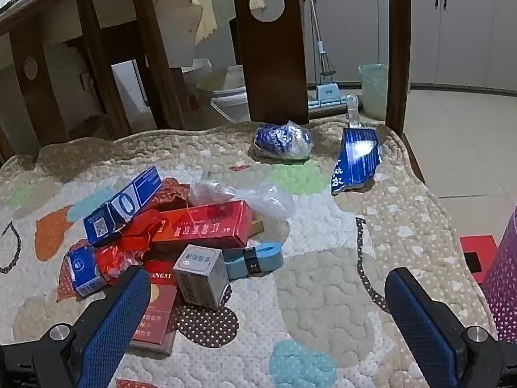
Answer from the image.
(1) For a two-finger grasp, how wide is the balled-up blue-and-white bag (m)? A rough figure will do.
Solution: 0.06 m
(2) Need the closer of the balled-up blue-and-white bag and the light blue strap to the camera.
Solution: The light blue strap
(3) How distant is the heart-print quilt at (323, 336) from the long red carton at (204, 223) (m)? A rough figure will do.
Solution: 0.15 m
(4) For the log: distance between the blue pouch at (357, 158) and the grey box at (202, 275) (m)? A rough figure will do.
Solution: 0.24 m
(5) How far is the heart-print quilt from where the picture was taken (m)? A rough figure will do.
Solution: 0.23 m
(6) Tell me which of the long red carton and the grey box is more distant from the lens.
Solution: The long red carton
